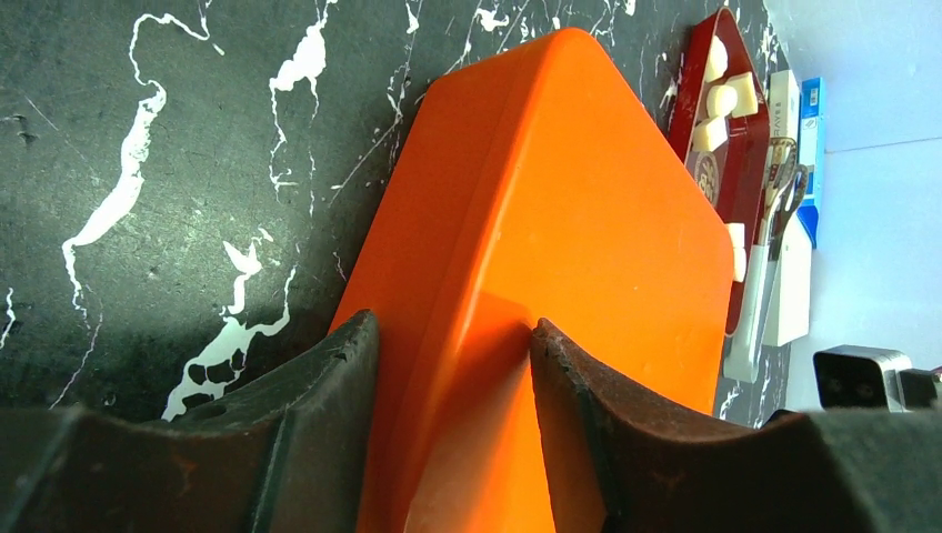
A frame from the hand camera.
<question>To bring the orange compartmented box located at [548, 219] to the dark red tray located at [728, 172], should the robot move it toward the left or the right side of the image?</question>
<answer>Right</answer>
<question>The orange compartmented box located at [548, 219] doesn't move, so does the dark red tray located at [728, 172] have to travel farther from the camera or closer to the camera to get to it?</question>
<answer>Closer</answer>
